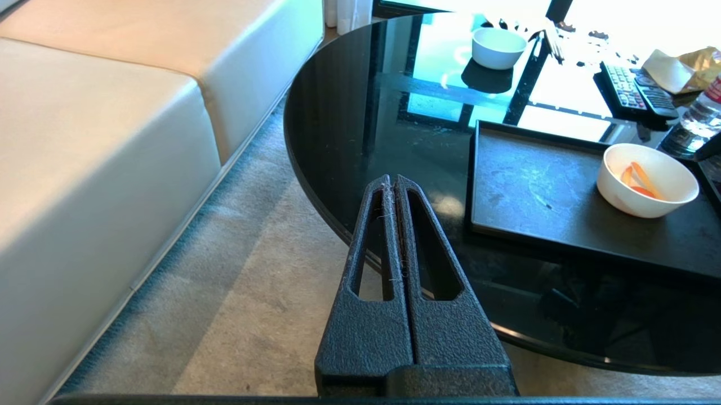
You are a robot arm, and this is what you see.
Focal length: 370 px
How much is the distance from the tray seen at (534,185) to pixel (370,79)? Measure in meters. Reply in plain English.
Best guess: 0.380 meters.
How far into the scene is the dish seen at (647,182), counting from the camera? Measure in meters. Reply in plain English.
Maybe 0.554 meters.
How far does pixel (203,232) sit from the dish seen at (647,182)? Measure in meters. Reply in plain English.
My estimate is 0.997 meters.
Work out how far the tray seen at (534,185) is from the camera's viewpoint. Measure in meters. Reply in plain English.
Around 0.554 meters.
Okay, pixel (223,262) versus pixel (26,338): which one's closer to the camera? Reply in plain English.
Pixel (26,338), by the look of it.
